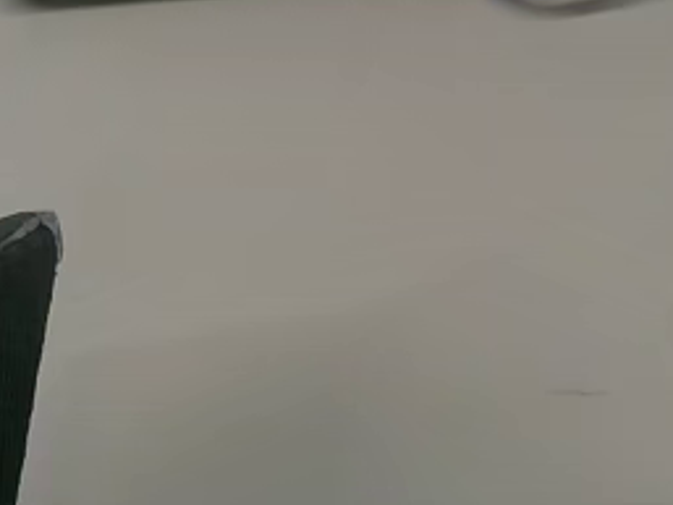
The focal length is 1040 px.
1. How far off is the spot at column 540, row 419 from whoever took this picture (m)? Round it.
roughly 0.12 m
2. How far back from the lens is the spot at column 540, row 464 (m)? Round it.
roughly 0.11 m
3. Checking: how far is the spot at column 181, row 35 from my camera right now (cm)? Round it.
roughly 18 cm
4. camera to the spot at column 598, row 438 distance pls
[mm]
roughly 114 mm
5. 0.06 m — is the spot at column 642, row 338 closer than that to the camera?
no
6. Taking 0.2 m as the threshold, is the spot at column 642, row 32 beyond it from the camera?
no
